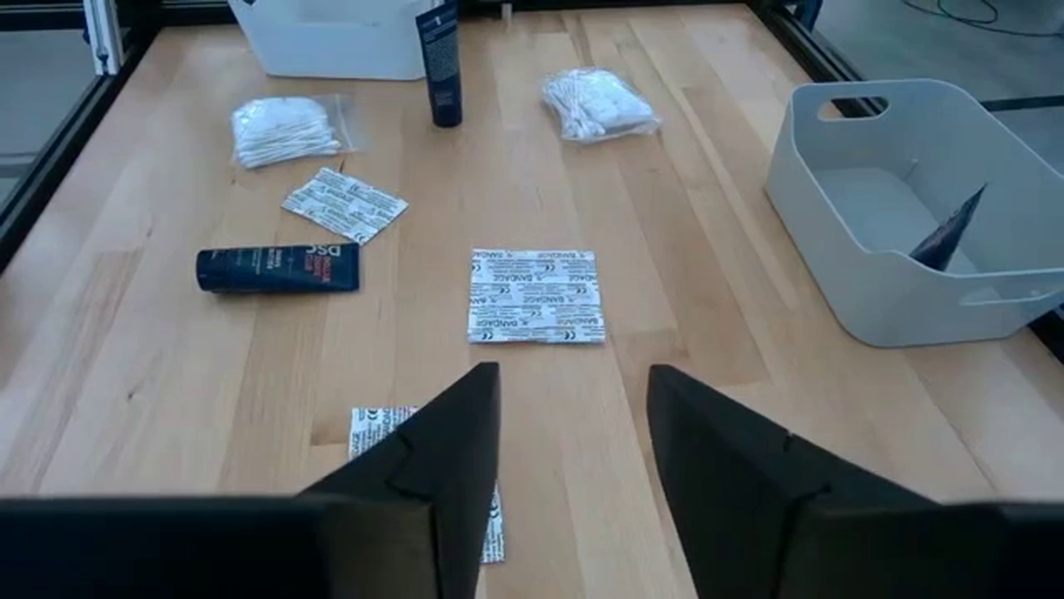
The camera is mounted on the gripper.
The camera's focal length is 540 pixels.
Operator: Does the small dark tube at column 290, row 267 measure less than 1.4 centimetres from side to side? Yes or no?
Robot: No.
Operator: What distance is the small dark tube at column 290, row 267 from the camera at in centimeters?
Robot: Approximately 37.0 centimetres.
